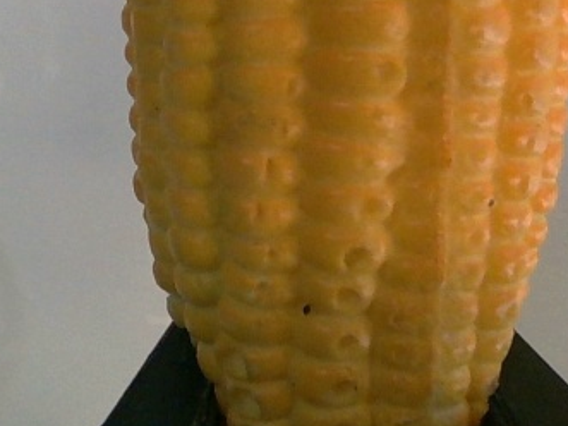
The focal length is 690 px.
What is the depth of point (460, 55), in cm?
6.1
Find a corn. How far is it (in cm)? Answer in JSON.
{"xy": [352, 48], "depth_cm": 6.0}
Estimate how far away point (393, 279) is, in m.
0.06
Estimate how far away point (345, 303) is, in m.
0.06
